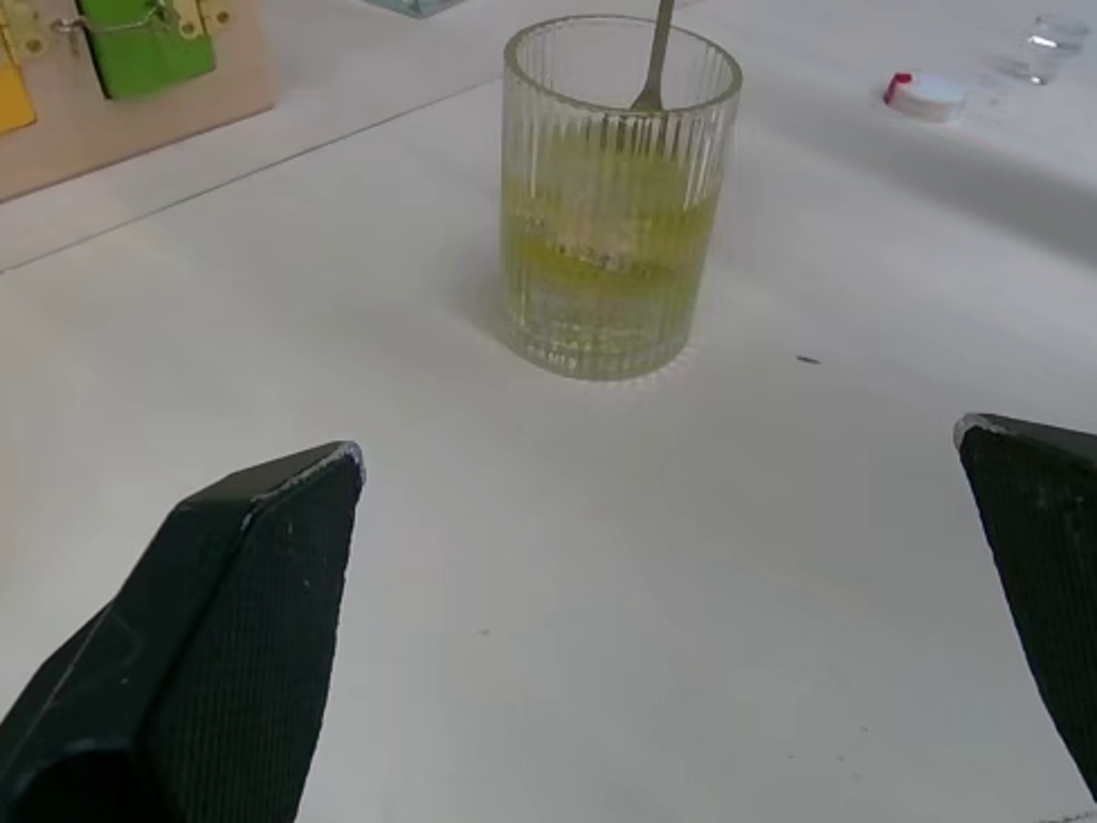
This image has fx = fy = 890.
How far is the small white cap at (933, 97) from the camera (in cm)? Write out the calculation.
Physical size ≈ 3.8 cm
Edges: (888, 87), (963, 105)
Size in pixels = √((963 - 888)² + (105 - 87)²) = 77 px
Distance from the camera = focal length · physical size / size in pixels = 890 · 3.8 / 77 = 43.9 cm
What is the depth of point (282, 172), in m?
0.365
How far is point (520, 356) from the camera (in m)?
0.290
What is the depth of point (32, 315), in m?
0.292
